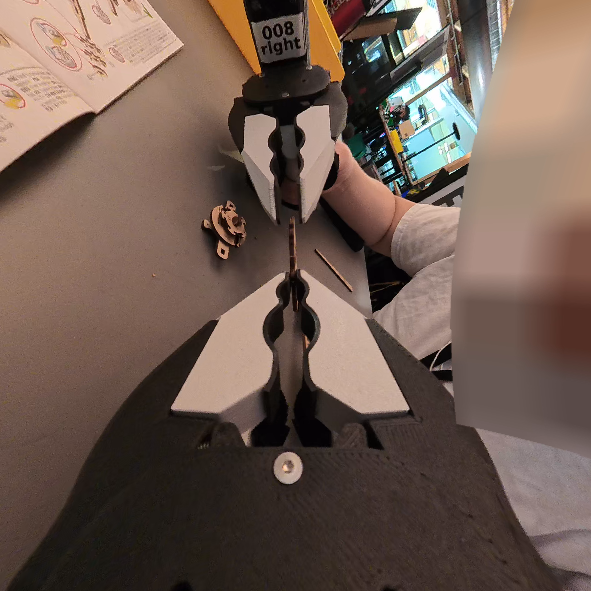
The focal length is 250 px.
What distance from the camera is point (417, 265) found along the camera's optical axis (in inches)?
16.50

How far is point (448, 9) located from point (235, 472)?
7.29 metres

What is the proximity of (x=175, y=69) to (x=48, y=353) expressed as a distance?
0.24 meters

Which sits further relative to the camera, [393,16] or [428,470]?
[393,16]

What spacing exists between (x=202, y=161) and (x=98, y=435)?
192 millimetres

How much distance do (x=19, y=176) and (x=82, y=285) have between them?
50mm

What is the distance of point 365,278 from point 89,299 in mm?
435

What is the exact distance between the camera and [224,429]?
0.197 feet

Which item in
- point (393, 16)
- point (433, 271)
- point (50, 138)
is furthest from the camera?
point (393, 16)

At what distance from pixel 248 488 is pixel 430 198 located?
90.6 centimetres

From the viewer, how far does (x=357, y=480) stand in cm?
4.8

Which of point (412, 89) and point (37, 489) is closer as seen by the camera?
point (37, 489)

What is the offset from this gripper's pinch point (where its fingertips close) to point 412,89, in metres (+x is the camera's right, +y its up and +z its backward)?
(2.333, 4.072, -4.772)

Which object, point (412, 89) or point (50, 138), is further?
point (412, 89)

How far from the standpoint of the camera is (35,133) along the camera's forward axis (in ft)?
0.32

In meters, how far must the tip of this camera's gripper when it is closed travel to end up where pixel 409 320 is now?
0.29

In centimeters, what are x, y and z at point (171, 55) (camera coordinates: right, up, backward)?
(-10.4, 20.1, -20.7)

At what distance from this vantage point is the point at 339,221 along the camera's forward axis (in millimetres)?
411

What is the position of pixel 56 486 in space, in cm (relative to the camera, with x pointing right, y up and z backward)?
(-8.1, -6.5, -8.4)

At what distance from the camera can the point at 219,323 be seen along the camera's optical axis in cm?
9.5

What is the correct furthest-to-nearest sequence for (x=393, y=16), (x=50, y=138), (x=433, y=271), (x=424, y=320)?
(x=393, y=16), (x=433, y=271), (x=424, y=320), (x=50, y=138)

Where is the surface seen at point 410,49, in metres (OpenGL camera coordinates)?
(2.016, 4.303, -4.335)

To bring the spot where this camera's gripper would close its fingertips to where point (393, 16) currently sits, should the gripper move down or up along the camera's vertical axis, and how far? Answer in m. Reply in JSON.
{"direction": "up", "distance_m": 0.955}

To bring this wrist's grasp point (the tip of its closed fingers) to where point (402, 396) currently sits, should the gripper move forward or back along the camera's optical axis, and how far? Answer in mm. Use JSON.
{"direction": "back", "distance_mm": 85}

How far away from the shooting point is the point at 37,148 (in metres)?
0.11

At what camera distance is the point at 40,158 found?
110mm

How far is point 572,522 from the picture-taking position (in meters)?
0.18
